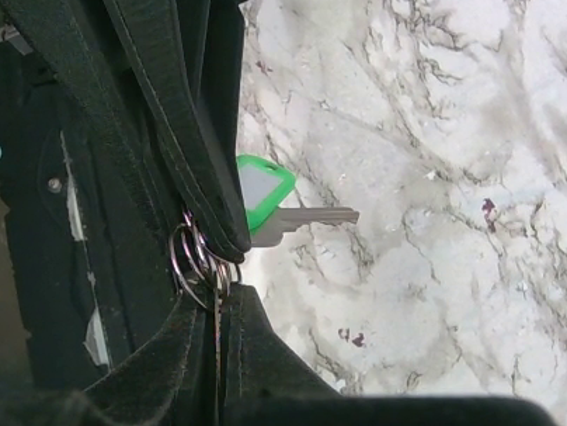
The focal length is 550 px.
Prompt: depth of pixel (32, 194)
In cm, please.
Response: 43.1 centimeters

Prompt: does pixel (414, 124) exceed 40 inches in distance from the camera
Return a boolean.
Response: False

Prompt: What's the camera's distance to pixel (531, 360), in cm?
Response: 39.2 centimeters

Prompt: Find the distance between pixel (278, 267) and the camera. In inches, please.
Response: 16.2 inches

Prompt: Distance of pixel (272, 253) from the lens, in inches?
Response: 16.3 inches

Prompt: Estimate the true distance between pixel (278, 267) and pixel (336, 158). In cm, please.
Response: 9.4 centimeters

